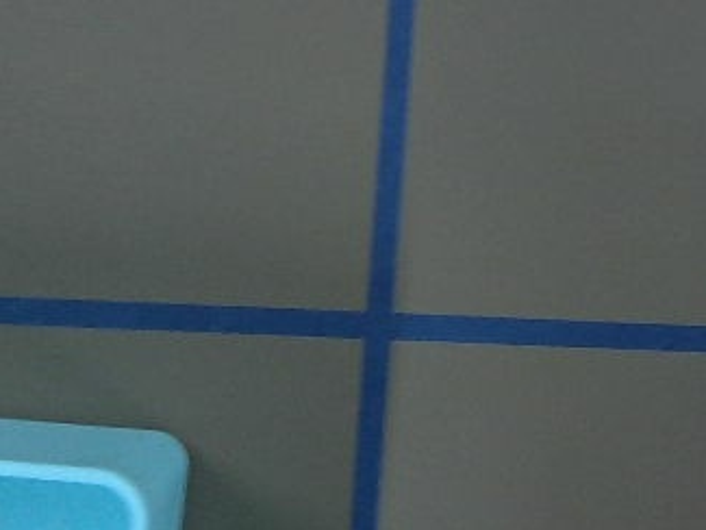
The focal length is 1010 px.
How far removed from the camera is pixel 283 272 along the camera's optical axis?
14.79 inches

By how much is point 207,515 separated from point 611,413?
15.4 centimetres

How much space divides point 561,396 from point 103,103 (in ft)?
0.657

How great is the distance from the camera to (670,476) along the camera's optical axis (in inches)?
14.66

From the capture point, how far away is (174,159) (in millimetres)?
376

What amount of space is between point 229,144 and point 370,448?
12.4 centimetres

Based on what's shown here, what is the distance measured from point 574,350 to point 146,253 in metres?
0.162

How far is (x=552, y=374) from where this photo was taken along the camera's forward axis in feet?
1.223

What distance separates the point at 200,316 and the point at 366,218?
0.230 feet

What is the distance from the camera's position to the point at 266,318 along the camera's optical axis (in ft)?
1.235

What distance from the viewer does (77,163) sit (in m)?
0.377

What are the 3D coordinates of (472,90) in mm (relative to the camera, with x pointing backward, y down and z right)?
(-371, -65, 44)

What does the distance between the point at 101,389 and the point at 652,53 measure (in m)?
0.239

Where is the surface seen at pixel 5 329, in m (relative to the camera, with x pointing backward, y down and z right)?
(-0.380, 0.023, -0.125)

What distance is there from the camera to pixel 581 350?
14.65 inches

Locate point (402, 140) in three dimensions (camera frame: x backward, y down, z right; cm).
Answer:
(-37.2, -4.6, 1.9)

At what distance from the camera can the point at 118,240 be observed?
377 mm

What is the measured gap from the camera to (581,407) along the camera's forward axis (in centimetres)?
37.3
